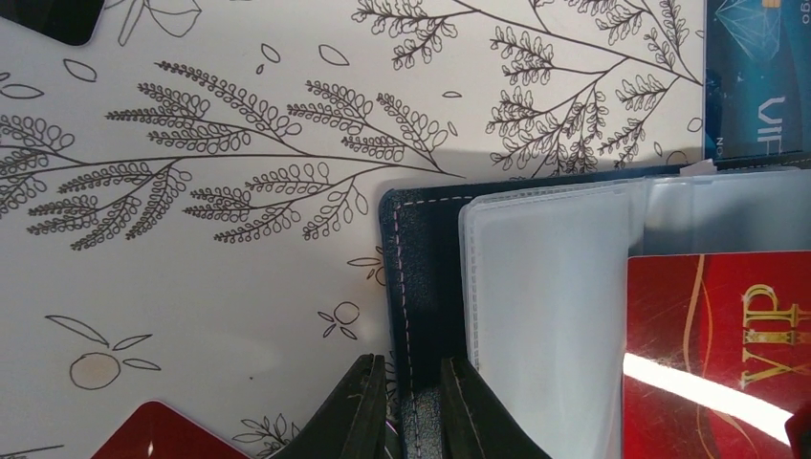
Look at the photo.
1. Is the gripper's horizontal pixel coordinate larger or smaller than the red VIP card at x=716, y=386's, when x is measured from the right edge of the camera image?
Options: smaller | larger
larger
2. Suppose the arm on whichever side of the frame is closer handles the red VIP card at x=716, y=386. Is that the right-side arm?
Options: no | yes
yes
